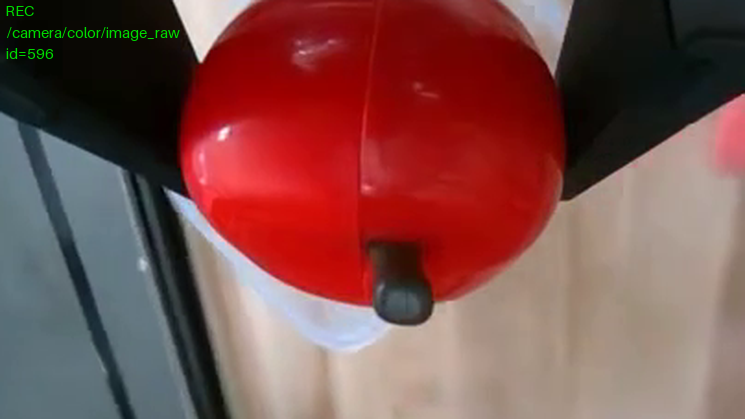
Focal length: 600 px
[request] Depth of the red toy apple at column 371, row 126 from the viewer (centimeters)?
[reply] 7.5 cm
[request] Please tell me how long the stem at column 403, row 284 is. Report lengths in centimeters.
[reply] 1.1 cm
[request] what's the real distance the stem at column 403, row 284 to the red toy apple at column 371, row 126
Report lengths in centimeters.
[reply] 2.1 cm
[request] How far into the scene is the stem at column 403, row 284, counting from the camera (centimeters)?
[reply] 7.9 cm
